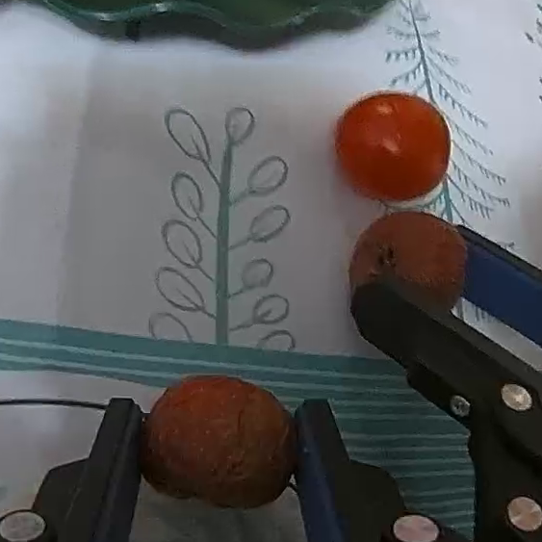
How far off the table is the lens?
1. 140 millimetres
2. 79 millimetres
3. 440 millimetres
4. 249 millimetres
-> 1.
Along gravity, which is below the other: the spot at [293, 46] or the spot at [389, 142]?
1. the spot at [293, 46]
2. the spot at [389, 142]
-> 1.
